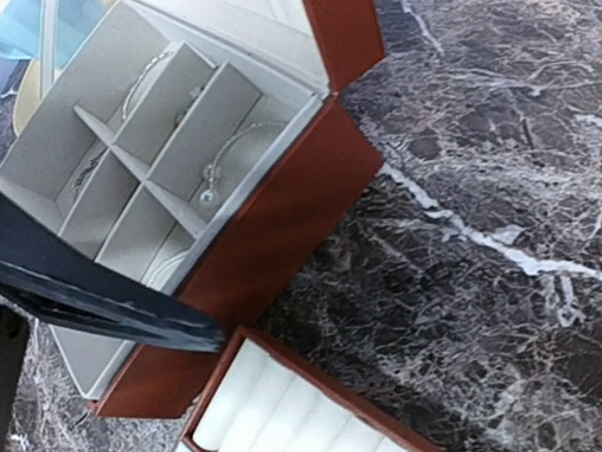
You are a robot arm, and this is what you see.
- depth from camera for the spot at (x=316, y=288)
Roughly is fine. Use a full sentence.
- The range from the camera to the spot at (x=316, y=288) is 22 cm.
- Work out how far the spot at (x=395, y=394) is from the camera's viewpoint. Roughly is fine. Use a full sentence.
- Looking through the camera, the spot at (x=395, y=394) is about 19 cm away.
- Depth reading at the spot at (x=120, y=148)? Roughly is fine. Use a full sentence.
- Along the camera's viewing axis, the spot at (x=120, y=148) is 28 cm out.
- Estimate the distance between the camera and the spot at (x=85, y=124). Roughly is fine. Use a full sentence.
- The depth of the spot at (x=85, y=124) is 34 cm.
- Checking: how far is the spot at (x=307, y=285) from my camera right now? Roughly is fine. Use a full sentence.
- The spot at (x=307, y=285) lies at roughly 22 cm from the camera.
